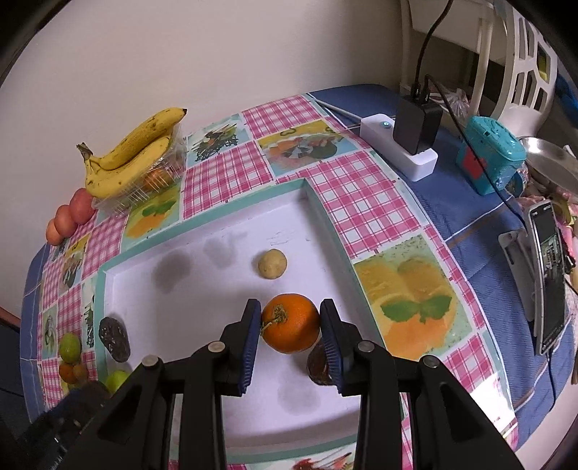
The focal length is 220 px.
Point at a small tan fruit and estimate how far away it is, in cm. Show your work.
Pixel: (271, 265)
Edge pixels: (261, 275), (283, 254)
Span in pixels = √((283 − 261)² + (275 − 254)²) = 30 px
Real span ≈ 2.6 cm
Depth = focal length × real span / span in pixels = 220 × 2.6 / 30 = 19.1 cm
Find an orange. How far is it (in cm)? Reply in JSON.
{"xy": [289, 319], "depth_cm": 11.3}
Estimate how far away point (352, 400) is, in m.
0.141
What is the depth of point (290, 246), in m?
0.211
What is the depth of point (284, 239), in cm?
21.5
